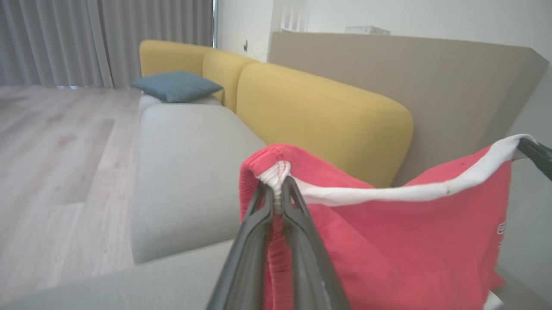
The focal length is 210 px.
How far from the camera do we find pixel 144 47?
2.196 metres

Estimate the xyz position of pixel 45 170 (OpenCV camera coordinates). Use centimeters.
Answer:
(-129.8, 3.5, 111.6)

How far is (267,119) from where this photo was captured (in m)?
1.122

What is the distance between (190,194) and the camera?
0.607 metres

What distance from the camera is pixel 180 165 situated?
2.366 ft

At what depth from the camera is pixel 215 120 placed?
1.177 metres

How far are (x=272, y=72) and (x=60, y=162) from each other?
4.502 feet

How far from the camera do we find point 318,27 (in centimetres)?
154.9

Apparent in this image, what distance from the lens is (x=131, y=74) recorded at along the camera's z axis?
2909 millimetres

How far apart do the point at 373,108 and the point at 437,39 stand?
13.57 inches

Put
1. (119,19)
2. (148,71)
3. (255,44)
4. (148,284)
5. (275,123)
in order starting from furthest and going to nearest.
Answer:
(119,19), (148,71), (255,44), (275,123), (148,284)

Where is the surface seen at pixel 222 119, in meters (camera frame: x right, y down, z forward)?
(-0.309, -0.259, 1.220)

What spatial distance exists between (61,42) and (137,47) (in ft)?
2.735

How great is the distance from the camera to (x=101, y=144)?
1473 millimetres

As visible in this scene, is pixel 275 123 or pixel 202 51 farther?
pixel 202 51

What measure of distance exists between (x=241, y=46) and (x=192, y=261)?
2272 millimetres

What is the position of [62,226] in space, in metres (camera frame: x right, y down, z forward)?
(-0.893, 0.259, 0.836)

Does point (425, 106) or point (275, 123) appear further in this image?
point (275, 123)

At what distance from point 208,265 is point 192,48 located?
2615 millimetres

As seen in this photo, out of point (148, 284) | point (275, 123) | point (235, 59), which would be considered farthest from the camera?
point (235, 59)

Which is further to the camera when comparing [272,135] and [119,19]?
[119,19]

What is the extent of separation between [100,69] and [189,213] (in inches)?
129.14

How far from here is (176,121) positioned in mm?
1075
